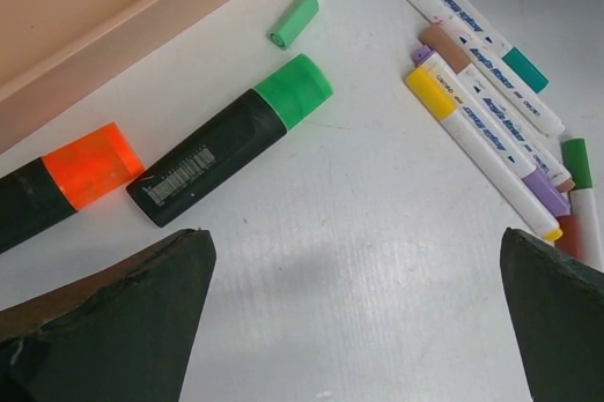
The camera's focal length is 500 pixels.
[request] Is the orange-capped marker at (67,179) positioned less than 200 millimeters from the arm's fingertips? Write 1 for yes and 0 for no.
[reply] 1
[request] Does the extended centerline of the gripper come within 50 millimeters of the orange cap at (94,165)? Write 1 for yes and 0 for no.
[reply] 0
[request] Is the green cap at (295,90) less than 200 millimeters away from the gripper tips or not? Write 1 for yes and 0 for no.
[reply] 1
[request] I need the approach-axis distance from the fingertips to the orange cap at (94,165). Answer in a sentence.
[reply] The forward distance from the fingertips along the tool axis to the orange cap at (94,165) is 57 millimeters.
